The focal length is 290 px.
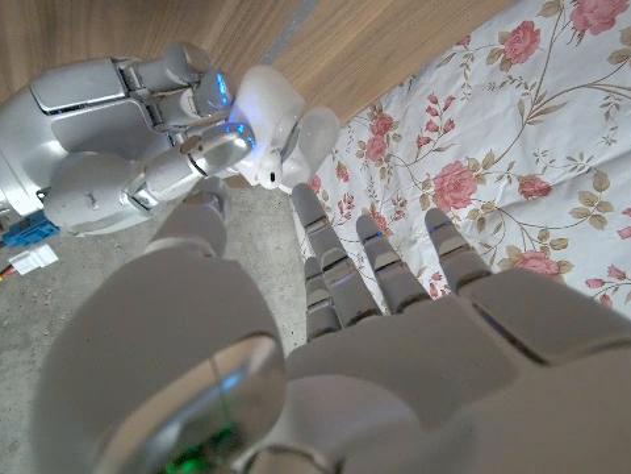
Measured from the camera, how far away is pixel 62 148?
0.540ft

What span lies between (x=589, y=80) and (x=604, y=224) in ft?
0.578

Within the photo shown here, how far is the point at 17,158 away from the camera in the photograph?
6.39 inches

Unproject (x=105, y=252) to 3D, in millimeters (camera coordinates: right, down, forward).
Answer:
(-467, 32, 675)

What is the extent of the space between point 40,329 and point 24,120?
2.026ft

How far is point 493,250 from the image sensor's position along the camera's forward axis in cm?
48.3

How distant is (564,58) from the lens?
1.275 ft

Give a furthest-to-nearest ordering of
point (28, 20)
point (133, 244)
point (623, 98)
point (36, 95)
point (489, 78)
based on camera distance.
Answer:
1. point (133, 244)
2. point (489, 78)
3. point (623, 98)
4. point (28, 20)
5. point (36, 95)

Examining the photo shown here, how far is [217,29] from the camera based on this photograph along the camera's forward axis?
36.5 cm

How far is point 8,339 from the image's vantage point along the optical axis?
562 mm

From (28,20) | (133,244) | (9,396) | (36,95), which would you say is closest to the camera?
(36,95)

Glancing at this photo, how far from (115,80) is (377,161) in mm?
550

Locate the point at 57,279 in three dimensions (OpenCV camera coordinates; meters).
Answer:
(-0.523, 0.081, 0.616)

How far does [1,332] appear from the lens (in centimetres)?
55.9

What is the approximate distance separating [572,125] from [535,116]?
0.158 feet

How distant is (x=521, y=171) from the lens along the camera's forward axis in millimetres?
445

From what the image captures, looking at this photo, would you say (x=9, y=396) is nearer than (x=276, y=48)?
No

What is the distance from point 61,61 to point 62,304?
1.496 ft

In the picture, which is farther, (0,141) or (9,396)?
(9,396)

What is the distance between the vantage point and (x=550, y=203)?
420mm

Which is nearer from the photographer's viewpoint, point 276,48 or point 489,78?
point 276,48

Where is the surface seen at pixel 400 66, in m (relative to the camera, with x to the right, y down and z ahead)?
(0.148, -0.270, 0.504)

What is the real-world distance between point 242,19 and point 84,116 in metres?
0.267
